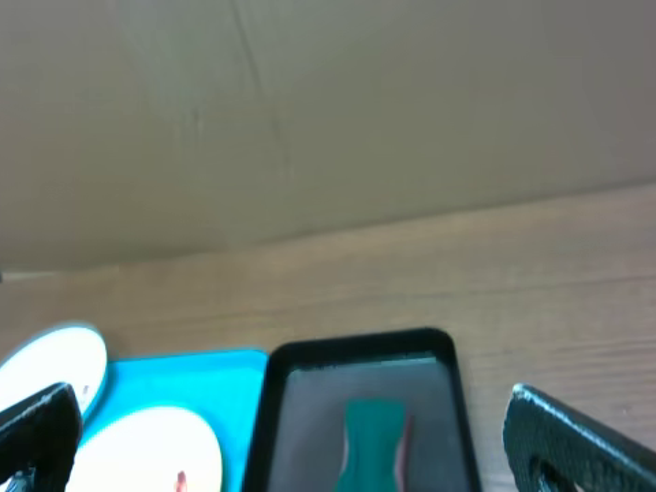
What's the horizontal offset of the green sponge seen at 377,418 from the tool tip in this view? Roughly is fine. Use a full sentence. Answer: The lateral shift required before the jaws line up with the green sponge seen at 377,418 is 7 cm to the right.
